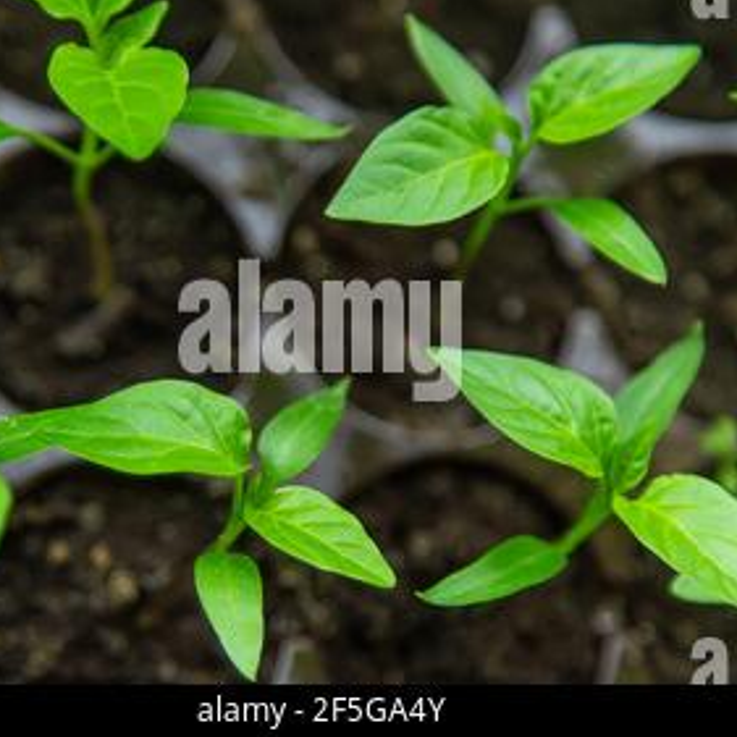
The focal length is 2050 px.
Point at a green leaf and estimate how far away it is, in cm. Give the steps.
Position in the image: (423, 171)
Endpoints: (331, 203), (497, 150)
Span in the image = sqrt((497 - 331)^2 + (203 - 150)^2) = 174 px
Physical span: about 2.6 cm
Depth = focal length * physical span / span in the image = 2050 * 2.6 / 174 = 30.6 cm
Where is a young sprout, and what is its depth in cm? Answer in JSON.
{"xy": [213, 455], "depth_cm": 29.4}
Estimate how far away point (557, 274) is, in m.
0.39
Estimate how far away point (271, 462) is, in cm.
31.4
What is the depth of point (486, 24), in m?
0.41
